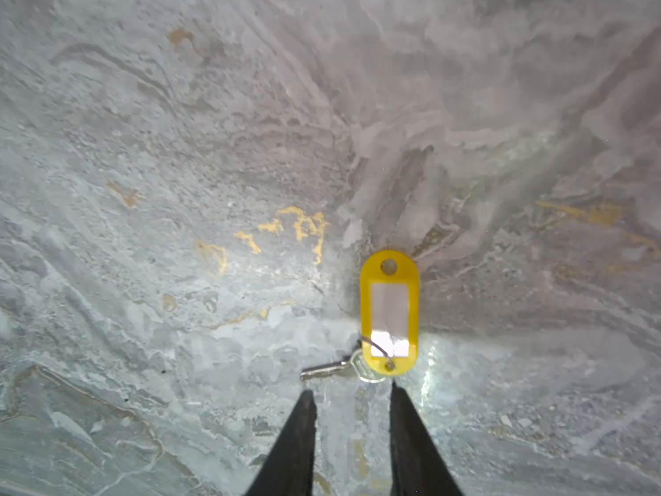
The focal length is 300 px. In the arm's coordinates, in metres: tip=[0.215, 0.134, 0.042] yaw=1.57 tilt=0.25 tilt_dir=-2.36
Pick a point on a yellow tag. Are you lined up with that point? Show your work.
Yellow tag: at (389, 294)
Going straight down, the gripper lands at: (362, 342)
Gap right in the image: about 0.011 m
Gap up in the image: about 0.022 m
Image right, in the arm's axes = (cos(yaw), sin(yaw)) = (cos(1.57), sin(1.57)) = (0.001, 1.000)
Image up, in the arm's axes = (-sin(yaw), cos(yaw)) = (-1.000, 0.001)
Move = gap right * image right + gap up * image up = 0.011 * (0.001, 1.000) + 0.022 * (-1.000, 0.001) = (-0.022, 0.011) m
Goal = tip + move = (0.215, 0.134) + (-0.022, 0.011) = (0.193, 0.145) m
Distance to move = sqrt((-0.022)^2 + 0.011^2) = 0.025 m
Lined up (within 0.02 m)? 0.025 >= 0.02, so no
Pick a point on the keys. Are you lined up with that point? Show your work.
Keys: at (389, 327)
Going straight down, the gripper lands at: (362, 342)
Gap right in the image: about 0.011 m
Gap up in the image: about 0.008 m
Image right, in the arm's axes = (cos(yaw), sin(yaw)) = (cos(1.57), sin(1.57)) = (0.001, 1.000)
Image up, in the arm's axes = (-sin(yaw), cos(yaw)) = (-1.000, 0.001)
Move = gap right * image right + gap up * image up = 0.011 * (0.001, 1.000) + 0.008 * (-1.000, 0.001) = (-0.008, 0.011) m
Goal = tip + move = (0.215, 0.134) + (-0.008, 0.011) = (0.207, 0.145) m
Distance to move = sqrt((-0.008)^2 + 0.011^2) = 0.014 m
Lined up (within 0.02 m)? 0.014 < 0.02, so yes
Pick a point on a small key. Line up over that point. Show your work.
Small key: at (325, 369)
Going straight down, the gripper lands at: (362, 342)
Gap right in the image: about -0.016 m
Gap up in the image: about -0.016 m
Image right, in the arm's axes = (cos(yaw), sin(yaw)) = (cos(1.57), sin(1.57)) = (0.001, 1.000)
Image up, in the arm's axes = (-sin(yaw), cos(yaw)) = (-1.000, 0.001)
Move = gap right * image right + gap up * image up = -0.016 * (0.001, 1.000) + (-0.016) * (-1.000, 0.001) = (0.016, -0.016) m
Goal = tip + move = (0.215, 0.134) + (0.016, -0.016) = (0.231, 0.118) m
Distance to move = sqrt(0.016^2 + (-0.016)^2) = 0.023 m
Lined up before the move (within 0.02 m)? 0.023 >= 0.02, so no
